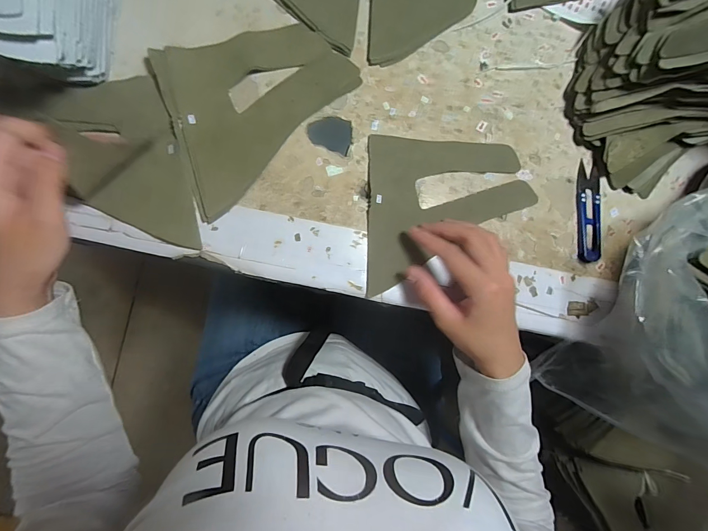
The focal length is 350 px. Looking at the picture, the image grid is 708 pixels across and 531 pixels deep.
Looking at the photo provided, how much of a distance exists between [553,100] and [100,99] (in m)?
0.428

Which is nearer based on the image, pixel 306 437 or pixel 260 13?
pixel 306 437

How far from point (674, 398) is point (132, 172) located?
1.616 feet

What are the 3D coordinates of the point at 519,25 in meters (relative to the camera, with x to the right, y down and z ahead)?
(0.169, -0.246, 0.361)

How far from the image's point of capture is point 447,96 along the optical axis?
13.70 inches

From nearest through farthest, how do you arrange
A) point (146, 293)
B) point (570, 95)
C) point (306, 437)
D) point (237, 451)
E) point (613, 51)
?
point (237, 451) < point (306, 437) < point (613, 51) < point (570, 95) < point (146, 293)

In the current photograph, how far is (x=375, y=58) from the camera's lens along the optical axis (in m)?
0.339

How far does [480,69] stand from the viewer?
1.160 ft

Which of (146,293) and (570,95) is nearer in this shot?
(570,95)

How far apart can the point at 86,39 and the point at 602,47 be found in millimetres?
448

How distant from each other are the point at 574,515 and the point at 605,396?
1.129 ft

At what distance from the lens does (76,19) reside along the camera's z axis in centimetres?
25.8

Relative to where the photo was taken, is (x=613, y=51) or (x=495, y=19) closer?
(x=613, y=51)

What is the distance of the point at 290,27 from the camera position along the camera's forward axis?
33.1 centimetres

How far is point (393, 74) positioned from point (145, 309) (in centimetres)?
112.8

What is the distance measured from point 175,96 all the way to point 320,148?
13.1cm

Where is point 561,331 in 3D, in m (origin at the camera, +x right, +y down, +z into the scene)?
(0.203, 0.065, 0.344)

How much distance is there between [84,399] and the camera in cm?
28.9

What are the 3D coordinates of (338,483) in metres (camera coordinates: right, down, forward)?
(-0.009, 0.129, 0.208)

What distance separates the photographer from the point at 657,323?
0.898 feet

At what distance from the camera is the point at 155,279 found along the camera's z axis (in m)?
1.149

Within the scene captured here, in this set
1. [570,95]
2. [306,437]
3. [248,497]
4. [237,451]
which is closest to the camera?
[248,497]

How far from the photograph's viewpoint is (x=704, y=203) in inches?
11.28
